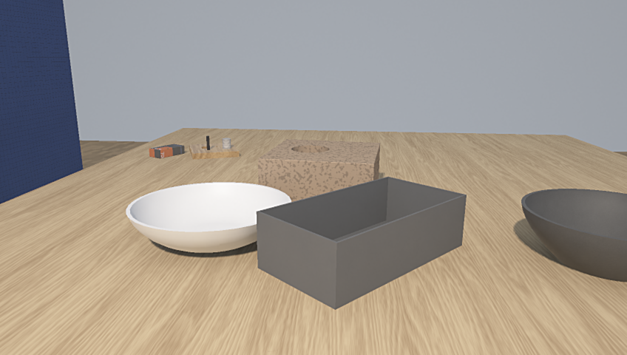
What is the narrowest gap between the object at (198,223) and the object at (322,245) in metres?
0.006
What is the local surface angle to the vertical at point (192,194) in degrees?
32
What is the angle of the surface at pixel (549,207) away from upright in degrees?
32
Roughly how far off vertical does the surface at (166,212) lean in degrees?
47
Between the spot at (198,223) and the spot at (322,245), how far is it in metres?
0.180
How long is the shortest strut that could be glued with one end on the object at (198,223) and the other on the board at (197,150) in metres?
0.272
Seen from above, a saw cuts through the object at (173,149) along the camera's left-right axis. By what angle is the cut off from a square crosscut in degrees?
34
